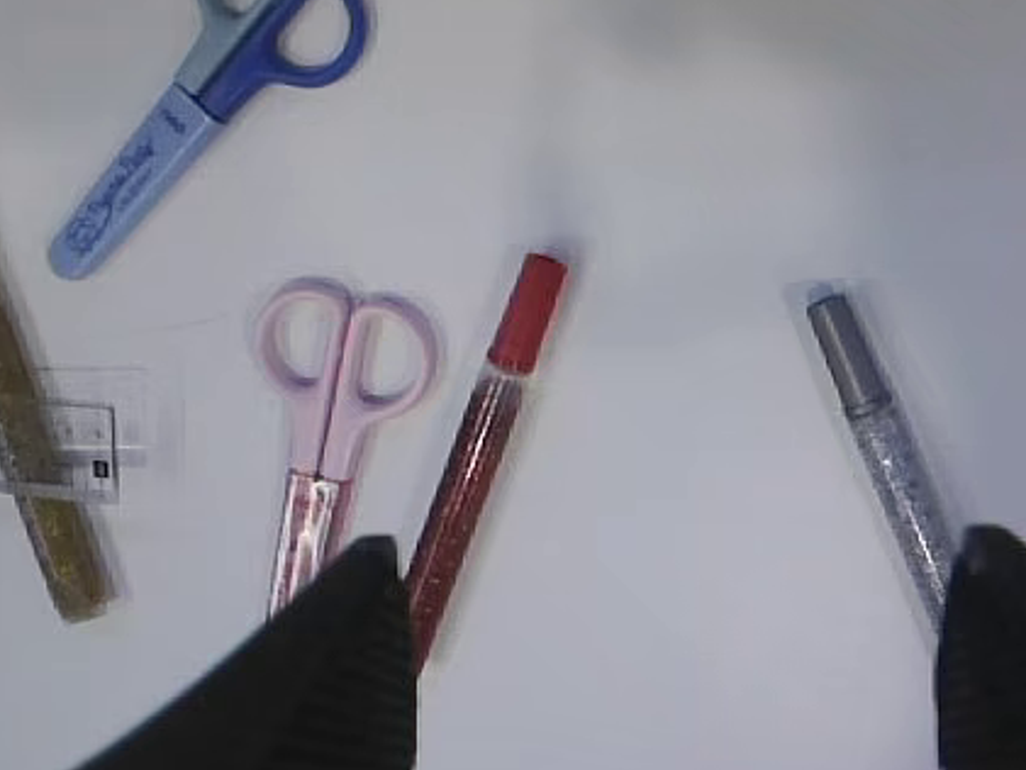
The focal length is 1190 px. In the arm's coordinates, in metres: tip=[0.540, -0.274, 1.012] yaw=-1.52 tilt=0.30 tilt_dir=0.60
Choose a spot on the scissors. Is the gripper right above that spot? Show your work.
Scissors: at (232, 57)
Going straight down, the gripper lands at: (775, 273)
Gap right in the picture ~ -0.154 m
Gap up in the picture ~ 0.060 m
Picture right, in the arm's axes = (cos(yaw), sin(yaw)) = (cos(-1.52), sin(-1.52)) = (0.051, -0.999)
Picture up, in the arm's axes = (-sin(yaw), cos(yaw)) = (0.999, 0.051)
Move = gap right * picture right + gap up * picture up = -0.154 * (0.051, -0.999) + 0.060 * (0.999, 0.051) = (0.052, 0.157) m
Goal = tip + move = (0.540, -0.274) + (0.052, 0.157) = (0.592, -0.117) m
Distance to move = sqrt(0.052**2 + 0.157**2) = 0.165 m
Lined up (within 0.02 m)? 0.165 >= 0.02, so no
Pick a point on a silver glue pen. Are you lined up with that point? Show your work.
Silver glue pen: at (910, 505)
Going straight down, the gripper lands at: (775, 273)
Gap right in the picture ~ 0.038 m
Gap up in the picture ~ -0.060 m
Picture right, in the arm's axes = (cos(yaw), sin(yaw)) = (cos(-1.52), sin(-1.52)) = (0.051, -0.999)
Picture up, in the arm's axes = (-sin(yaw), cos(yaw)) = (0.999, 0.051)
Move = gap right * picture right + gap up * picture up = 0.038 * (0.051, -0.999) + (-0.060) * (0.999, 0.051) = (-0.058, -0.041) m
Goal = tip + move = (0.540, -0.274) + (-0.058, -0.041) = (0.482, -0.315) m
Distance to move = sqrt((-0.058)**2 + (-0.041)**2) = 0.071 m
Lined up (within 0.02 m)? 0.071 >= 0.02, so no
